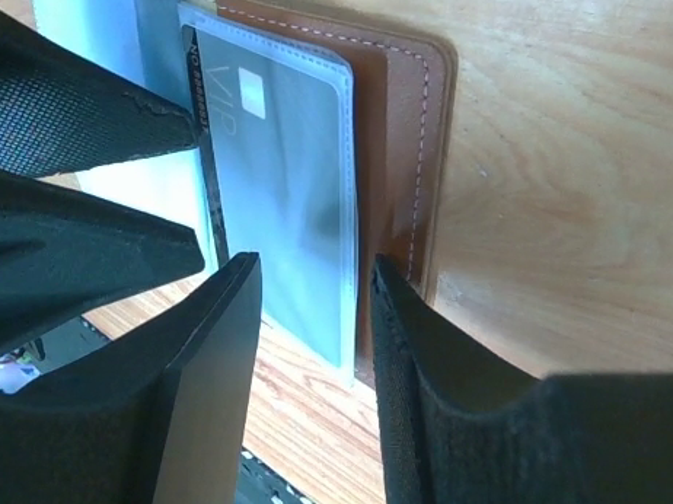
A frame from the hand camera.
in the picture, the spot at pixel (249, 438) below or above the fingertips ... below
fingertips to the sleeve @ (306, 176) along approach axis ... 15 mm
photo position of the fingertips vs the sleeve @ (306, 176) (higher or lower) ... lower
